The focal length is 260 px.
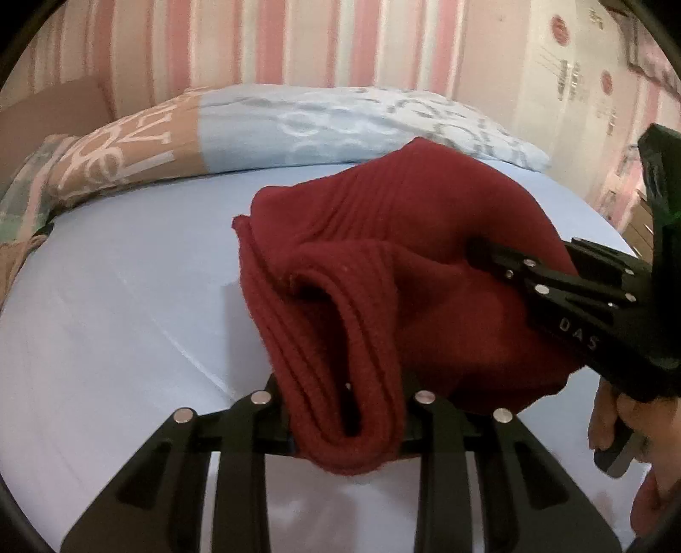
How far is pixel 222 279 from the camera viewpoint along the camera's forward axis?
298 millimetres

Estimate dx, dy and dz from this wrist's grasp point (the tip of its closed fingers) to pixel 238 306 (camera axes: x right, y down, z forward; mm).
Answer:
(-111, -5, 141)

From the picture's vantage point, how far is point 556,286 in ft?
0.301

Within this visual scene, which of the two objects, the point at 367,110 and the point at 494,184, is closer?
the point at 494,184

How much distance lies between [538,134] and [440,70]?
0.748 meters

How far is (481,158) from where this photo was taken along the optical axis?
670mm

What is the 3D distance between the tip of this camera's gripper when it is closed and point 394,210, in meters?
0.079

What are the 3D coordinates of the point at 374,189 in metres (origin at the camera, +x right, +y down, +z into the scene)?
(0.020, -0.054, 0.150)

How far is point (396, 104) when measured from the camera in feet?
2.254

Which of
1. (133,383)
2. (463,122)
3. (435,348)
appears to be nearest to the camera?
(435,348)

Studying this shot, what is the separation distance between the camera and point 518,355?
100 millimetres

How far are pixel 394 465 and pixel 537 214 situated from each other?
0.210m

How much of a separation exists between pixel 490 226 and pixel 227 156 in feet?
1.834

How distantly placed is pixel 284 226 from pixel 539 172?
1.174 meters

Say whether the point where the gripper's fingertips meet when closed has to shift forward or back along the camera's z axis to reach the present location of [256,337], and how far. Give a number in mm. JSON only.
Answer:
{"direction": "forward", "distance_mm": 118}

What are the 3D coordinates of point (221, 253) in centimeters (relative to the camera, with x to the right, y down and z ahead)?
(-16.4, -3.6, 33.4)

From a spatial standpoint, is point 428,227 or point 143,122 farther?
point 143,122

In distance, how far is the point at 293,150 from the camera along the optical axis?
1.750 feet

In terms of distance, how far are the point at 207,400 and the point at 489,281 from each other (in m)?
0.234

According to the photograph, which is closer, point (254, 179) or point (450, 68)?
point (254, 179)

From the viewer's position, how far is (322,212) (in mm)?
144

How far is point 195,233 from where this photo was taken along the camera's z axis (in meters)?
0.367

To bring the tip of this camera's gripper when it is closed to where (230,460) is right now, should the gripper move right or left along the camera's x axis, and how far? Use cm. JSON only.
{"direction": "left", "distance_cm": 2.7}

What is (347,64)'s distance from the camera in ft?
3.693

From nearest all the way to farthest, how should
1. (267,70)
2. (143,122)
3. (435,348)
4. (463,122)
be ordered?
(435,348), (143,122), (463,122), (267,70)

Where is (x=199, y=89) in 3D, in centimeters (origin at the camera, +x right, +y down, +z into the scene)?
(-72.8, -98.5, 94.0)

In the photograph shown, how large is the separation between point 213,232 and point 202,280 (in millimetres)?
108
